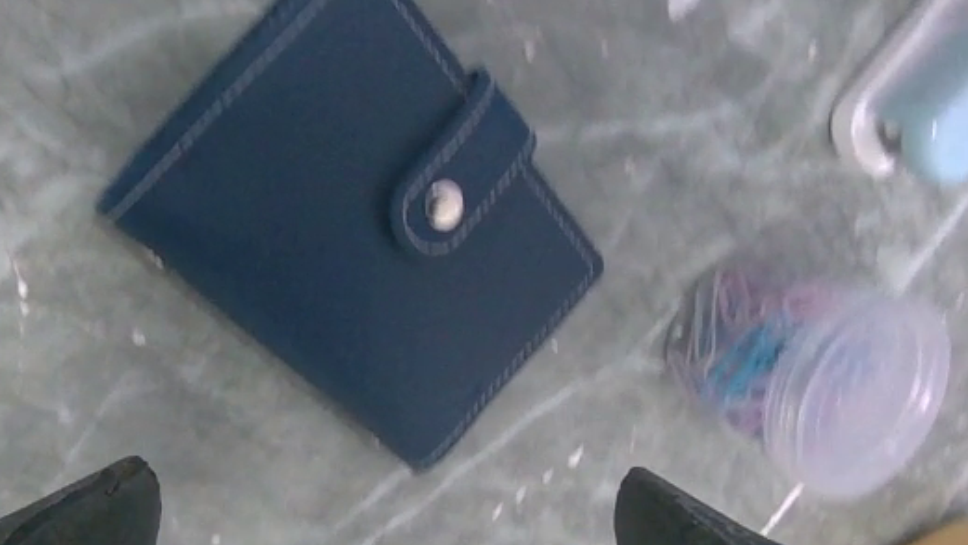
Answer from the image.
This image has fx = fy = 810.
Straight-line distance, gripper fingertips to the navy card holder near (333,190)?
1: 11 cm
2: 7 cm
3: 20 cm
2
